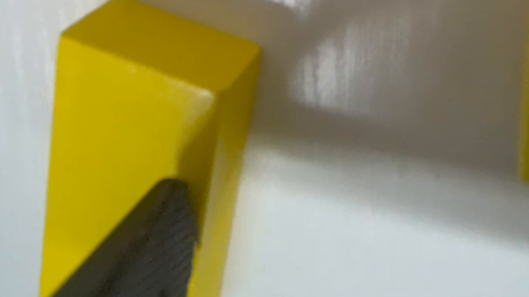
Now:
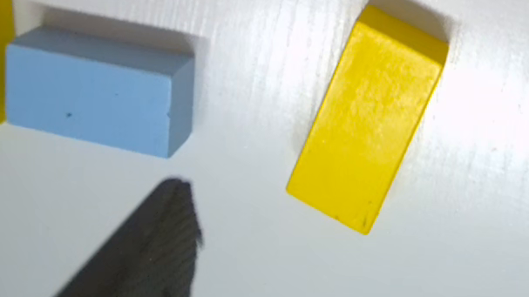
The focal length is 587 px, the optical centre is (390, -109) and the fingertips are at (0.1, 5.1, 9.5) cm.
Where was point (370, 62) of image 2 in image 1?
[107, 103]
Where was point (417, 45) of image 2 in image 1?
[175, 62]
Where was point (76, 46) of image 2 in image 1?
out of view
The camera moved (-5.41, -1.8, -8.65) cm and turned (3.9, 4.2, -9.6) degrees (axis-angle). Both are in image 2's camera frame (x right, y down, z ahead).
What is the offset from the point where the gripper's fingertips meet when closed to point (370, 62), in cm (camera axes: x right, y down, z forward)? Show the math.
Same point in image 1: (107, 103)
Lens distortion: small
Without the rotation = (107, 103) rotated by (-3.9, -4.2, 9.6) degrees = (6, 101)
Parallax in x = 6 − 370 = -364 px
Pixels from centre = 6 − 390 = -384 px
Depth = (focal length × move right − pixels from centre × move ahead) / parallax = (587 × (-5.41) − (-384) × (-8.65)) / (-364) = (-3175.67 − 3321.6) / (-364) = -6497.27 / (-364) = 17.8 cm
Right of the camera ≈ -0.6 cm
Down from the camera ≈ 4.9 cm
Offset = (right, down, depth) − fingertips = (-0.6, 4.9, 17.8) − (0.1, 5.1, 9.5) = (-0.7, -0.2, 8.3) cm
Between the fingers? no
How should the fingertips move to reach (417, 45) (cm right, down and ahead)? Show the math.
Same point in image 1: (175, 62)
Lens distortion: small
Without the rotation = (175, 62) rotated by (-3.9, -4.2, 9.6) degrees = (89, 68)
Parallax in x = 89 − 417 = -328 px
Pixels from centre = 89 − 390 = -301 px
Depth = (focal length × move right − pixels from centre × move ahead) / parallax = (587 × (-5.41) − (-301) × (-8.65)) / (-328) = (-3175.67 − 2603.65) / (-328) = -5779.32 / (-328) = 17.6 cm
Right of the camera ≈ 0.8 cm
Down from the camera ≈ 4.3 cm
Offset = (right, down, depth) − fingertips = (0.8, 4.3, 17.6) − (0.1, 5.1, 9.5) = (0.7, -0.8, 8.1) cm
Between the fingers? no
